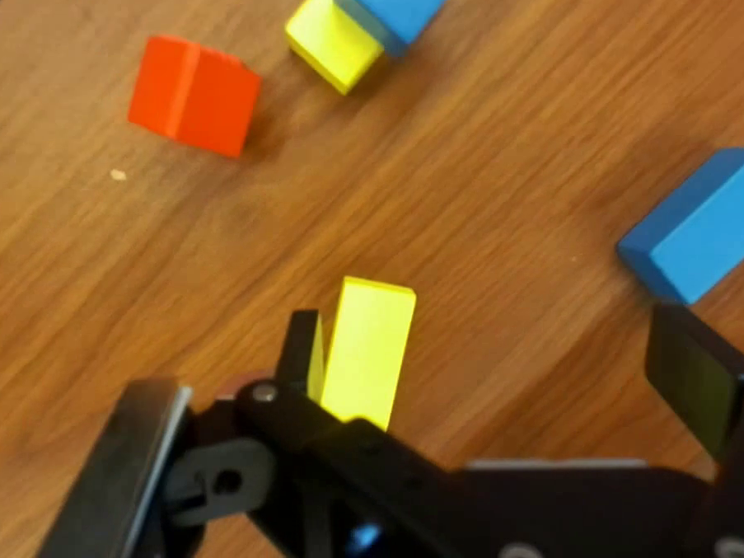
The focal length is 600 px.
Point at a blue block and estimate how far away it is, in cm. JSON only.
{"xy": [737, 198], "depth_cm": 22.6}
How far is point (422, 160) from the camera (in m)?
0.241
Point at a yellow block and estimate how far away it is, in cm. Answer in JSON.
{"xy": [331, 41], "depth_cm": 20.3}
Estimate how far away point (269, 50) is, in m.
0.228
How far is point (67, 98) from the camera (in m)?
0.225
